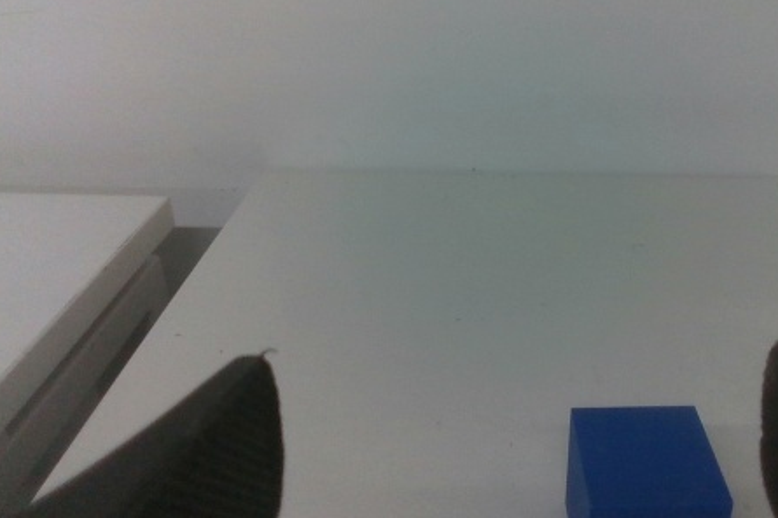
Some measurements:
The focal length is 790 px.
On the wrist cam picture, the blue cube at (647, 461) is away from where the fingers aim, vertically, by 0.120m down.
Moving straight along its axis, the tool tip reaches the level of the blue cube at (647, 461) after 0.137m.
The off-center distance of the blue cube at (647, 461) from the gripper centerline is 0.052m right.
